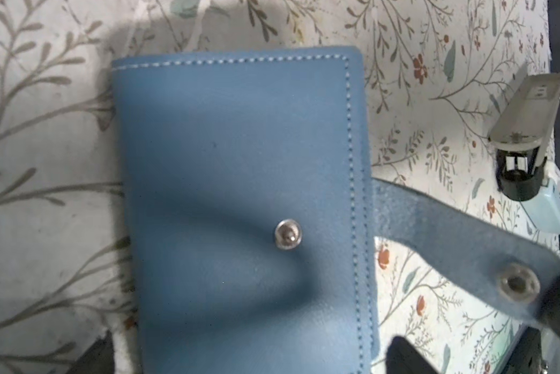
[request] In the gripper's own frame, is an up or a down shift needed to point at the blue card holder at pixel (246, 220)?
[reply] Go up.
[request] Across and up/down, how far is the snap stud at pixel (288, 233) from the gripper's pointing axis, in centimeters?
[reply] It's 1.1 centimeters right and 2.4 centimeters up.
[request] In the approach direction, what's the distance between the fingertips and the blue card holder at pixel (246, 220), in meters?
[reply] Around 0.018 meters to go.
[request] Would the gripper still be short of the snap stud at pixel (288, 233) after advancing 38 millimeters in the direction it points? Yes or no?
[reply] No
